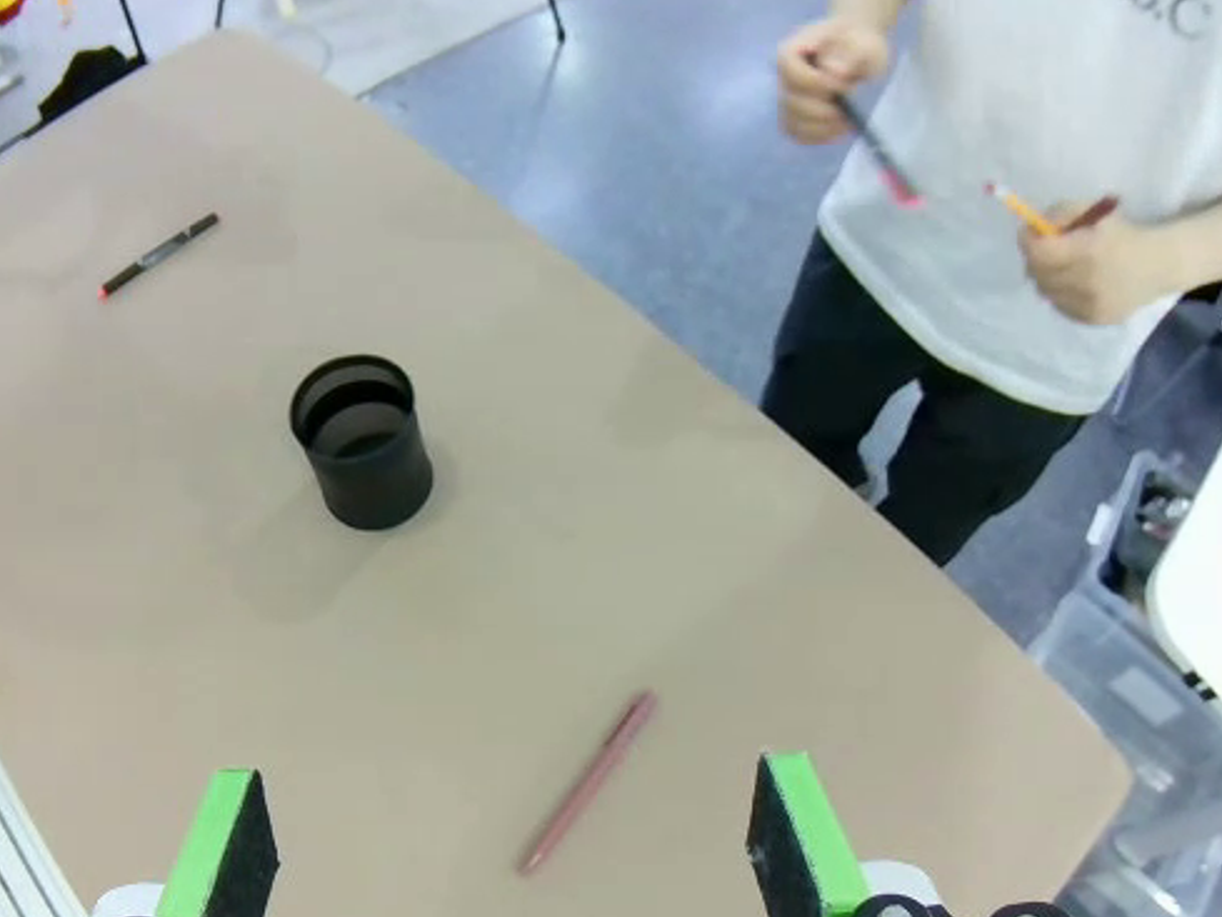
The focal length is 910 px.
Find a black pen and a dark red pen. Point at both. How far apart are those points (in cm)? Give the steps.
Black pen: pixel (161, 256), depth ≈ 77.5 cm
Dark red pen: pixel (593, 780), depth ≈ 54.6 cm
Gap across the image ≈ 55.1 cm
Depth gap = 77.5 - 54.6 = 22.9 cm
Total distance = √(gap across the image² + depth gap²) = √(55.1² + 22.9²) = 59.7 cm
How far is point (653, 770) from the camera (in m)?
0.551
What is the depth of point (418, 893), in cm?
52.5
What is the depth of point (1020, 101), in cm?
52.4
